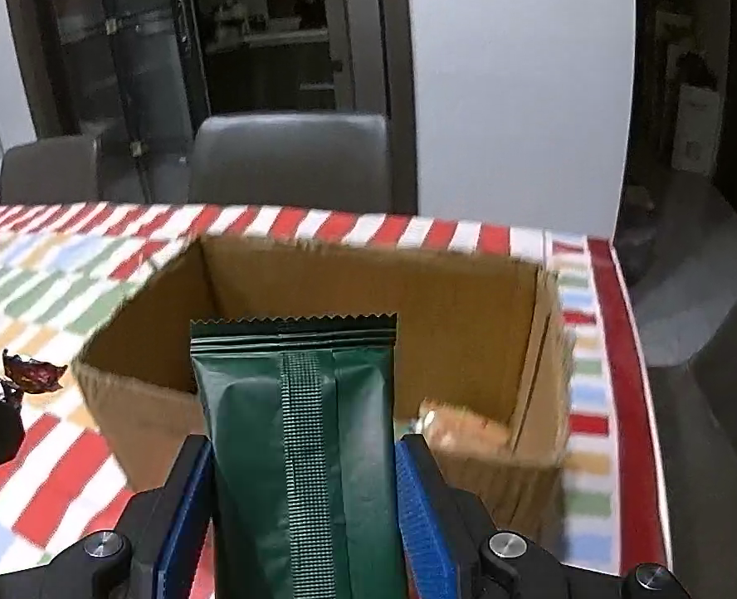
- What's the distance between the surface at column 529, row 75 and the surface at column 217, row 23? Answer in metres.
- Straight line: 3.193 metres.
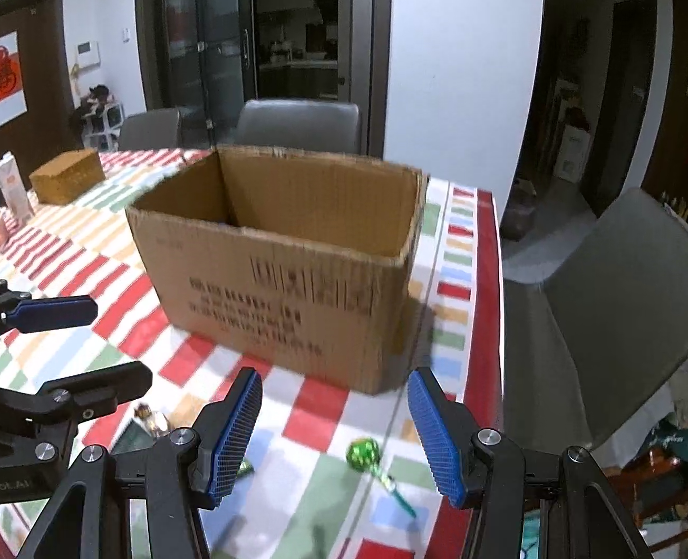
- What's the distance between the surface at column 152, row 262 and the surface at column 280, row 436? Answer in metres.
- Straight line: 0.186 metres.
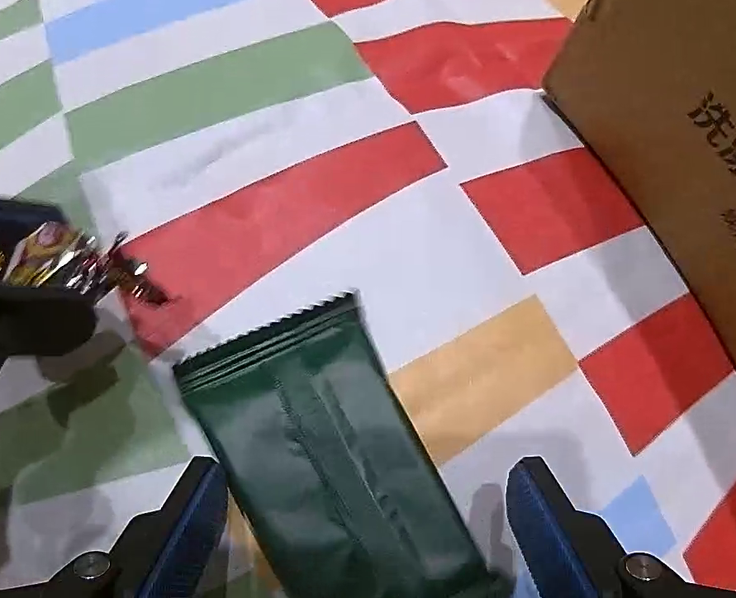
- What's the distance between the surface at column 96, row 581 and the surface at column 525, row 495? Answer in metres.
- Straight line: 0.087 metres.
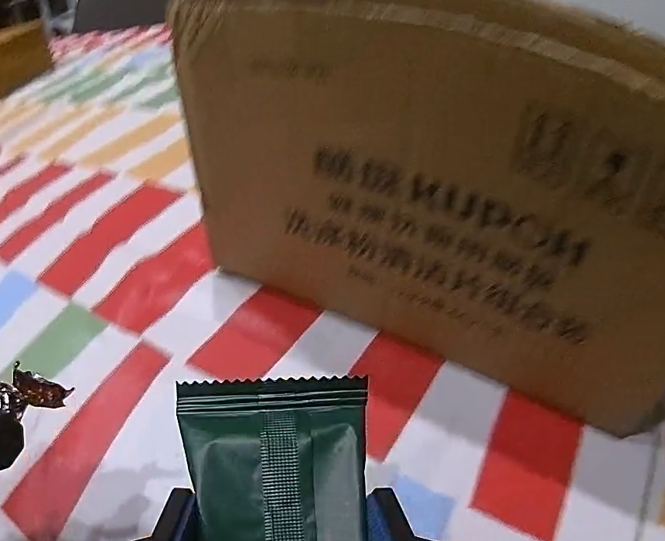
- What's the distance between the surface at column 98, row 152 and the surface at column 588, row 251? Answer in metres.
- Straight line: 0.396 metres.
